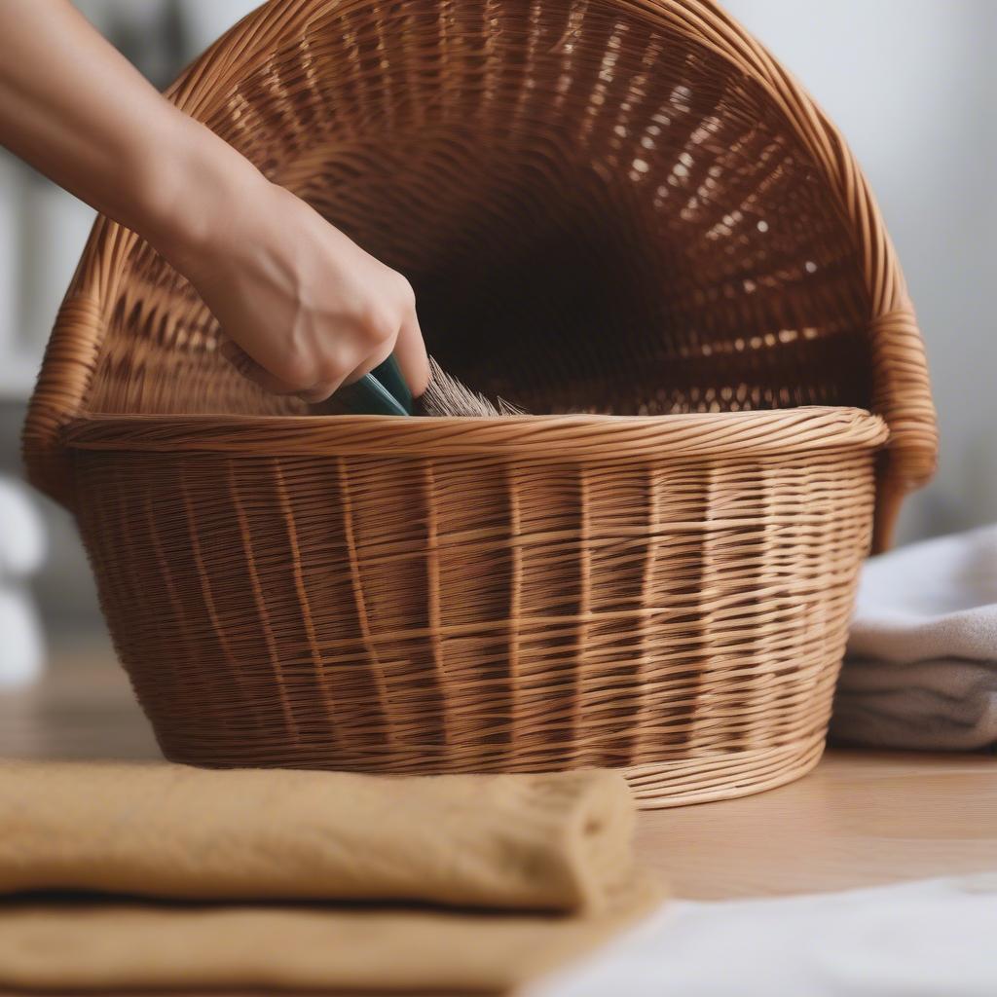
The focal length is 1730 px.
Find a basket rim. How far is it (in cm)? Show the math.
Pixel: (494, 436)
Edge pixels: (69, 436), (888, 429)
Apparent size = √((888 - 69)² + (436 - 429)²) = 819 px
True size ≈ 33.8 cm
Distance from the camera = focal length · true size / apparent size = 1730 · 33.8 / 819 = 71.4 cm
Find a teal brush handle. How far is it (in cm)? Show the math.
Pixel: (378, 392)
Edge pixels: (340, 401), (408, 386)
Apparent size = √((408 - 340)² + (401 - 386)²) = 70 px
True size ≈ 3.2 cm
Distance from the camera = focal length · true size / apparent size = 1730 · 3.2 / 70 = 79.1 cm
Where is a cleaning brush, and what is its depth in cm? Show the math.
Pixel: (430, 404)
Edge pixels: (339, 389), (523, 412)
Apparent size = √((523 - 339)² + (412 - 389)²) = 185 px
True size ≈ 8.5 cm
Distance from the camera = focal length · true size / apparent size = 1730 · 8.5 / 185 = 79.5 cm
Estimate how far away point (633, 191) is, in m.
0.96
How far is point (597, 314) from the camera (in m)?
1.06
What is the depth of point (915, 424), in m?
0.82
